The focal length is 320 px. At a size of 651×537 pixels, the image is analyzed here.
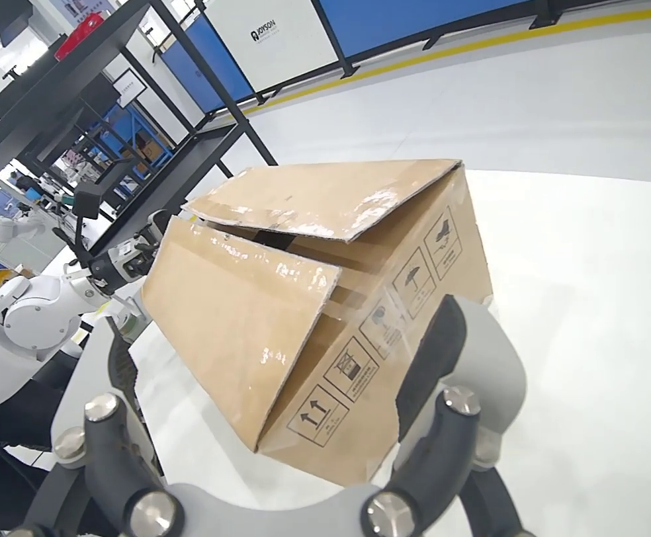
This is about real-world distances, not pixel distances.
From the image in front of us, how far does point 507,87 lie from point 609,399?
1829 millimetres

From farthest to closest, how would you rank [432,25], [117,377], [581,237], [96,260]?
1. [432,25]
2. [96,260]
3. [581,237]
4. [117,377]

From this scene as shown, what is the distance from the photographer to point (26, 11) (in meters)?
2.946

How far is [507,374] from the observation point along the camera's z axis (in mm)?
80

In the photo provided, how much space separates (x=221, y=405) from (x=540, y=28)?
8.116ft

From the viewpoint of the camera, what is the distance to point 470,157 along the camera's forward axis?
4.795 ft

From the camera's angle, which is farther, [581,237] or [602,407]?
[581,237]

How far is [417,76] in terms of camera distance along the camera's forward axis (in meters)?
2.192

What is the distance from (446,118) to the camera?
1735 mm

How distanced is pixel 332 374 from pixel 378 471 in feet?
0.479

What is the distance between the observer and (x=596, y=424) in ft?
0.784

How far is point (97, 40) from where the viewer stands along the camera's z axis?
2.033 ft

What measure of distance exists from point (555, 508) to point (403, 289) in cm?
18.5

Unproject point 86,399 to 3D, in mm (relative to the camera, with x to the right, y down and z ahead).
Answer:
(-64, 36, 77)

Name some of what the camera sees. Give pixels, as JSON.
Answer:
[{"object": "box", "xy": [284, 247]}]

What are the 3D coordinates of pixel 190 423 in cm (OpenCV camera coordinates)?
(-19.6, 22.9, 43.1)

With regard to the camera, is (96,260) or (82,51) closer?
(96,260)

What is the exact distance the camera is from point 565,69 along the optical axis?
1.510 m
